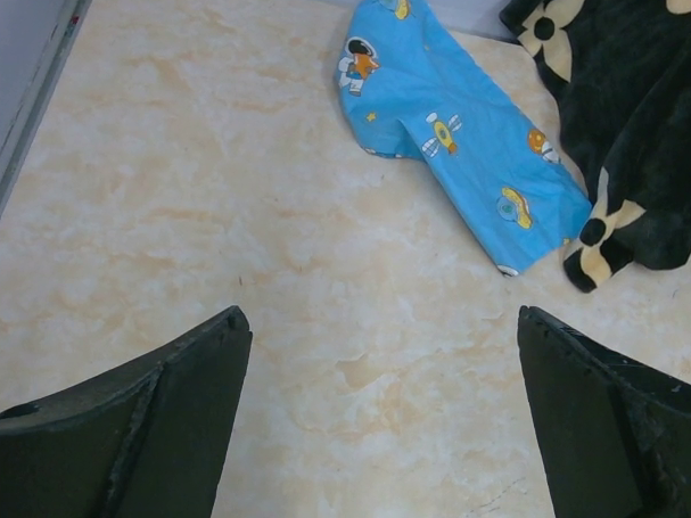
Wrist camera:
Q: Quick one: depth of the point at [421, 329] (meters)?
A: 0.462 m
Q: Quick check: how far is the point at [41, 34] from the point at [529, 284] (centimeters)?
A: 56.4 cm
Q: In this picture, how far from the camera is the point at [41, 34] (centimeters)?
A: 52.1 cm
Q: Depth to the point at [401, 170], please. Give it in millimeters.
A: 532 mm
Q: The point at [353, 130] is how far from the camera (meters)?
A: 0.533 m
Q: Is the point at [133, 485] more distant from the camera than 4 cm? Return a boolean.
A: true
